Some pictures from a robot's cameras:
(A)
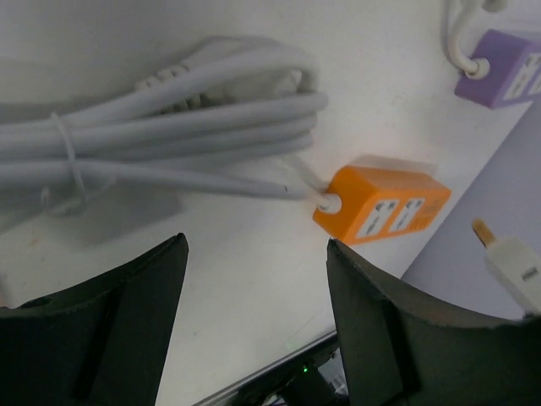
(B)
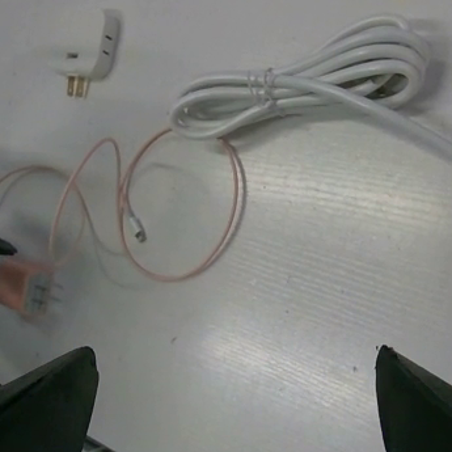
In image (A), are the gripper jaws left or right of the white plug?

left

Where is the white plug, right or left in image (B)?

left

